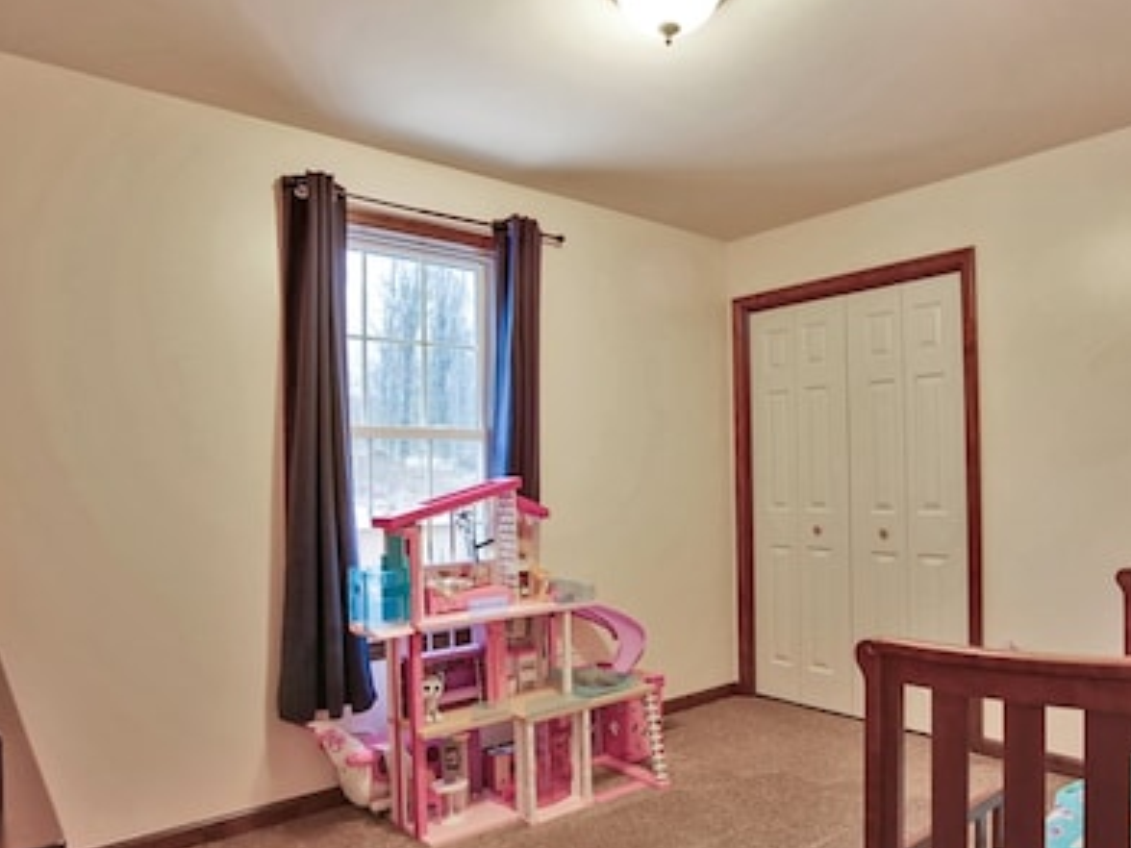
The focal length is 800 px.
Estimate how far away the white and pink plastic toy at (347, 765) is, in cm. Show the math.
Edge pixels: (334, 720), (381, 813)
True span ≈ 35.5 cm
Apparent span = √((381 − 334)² + (813 − 720)²) = 104 px
Distance from the camera = focal length × true span ÷ apparent span = 800 × 35.5 ÷ 104 = 273.1 cm
